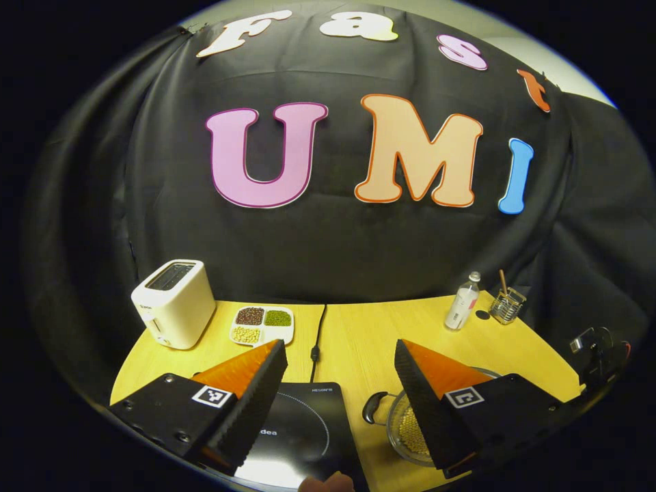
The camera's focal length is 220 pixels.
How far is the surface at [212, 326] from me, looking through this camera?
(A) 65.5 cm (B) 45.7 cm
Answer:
B
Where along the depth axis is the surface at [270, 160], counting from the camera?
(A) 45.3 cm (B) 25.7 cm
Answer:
A
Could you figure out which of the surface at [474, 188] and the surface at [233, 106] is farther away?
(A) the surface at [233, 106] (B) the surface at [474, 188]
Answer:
B
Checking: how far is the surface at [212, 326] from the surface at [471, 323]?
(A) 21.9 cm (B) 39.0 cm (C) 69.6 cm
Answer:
C
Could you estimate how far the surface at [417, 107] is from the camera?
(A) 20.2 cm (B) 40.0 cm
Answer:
B
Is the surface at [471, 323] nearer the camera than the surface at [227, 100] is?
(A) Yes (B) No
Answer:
B
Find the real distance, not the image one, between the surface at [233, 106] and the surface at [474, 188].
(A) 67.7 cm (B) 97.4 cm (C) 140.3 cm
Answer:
A
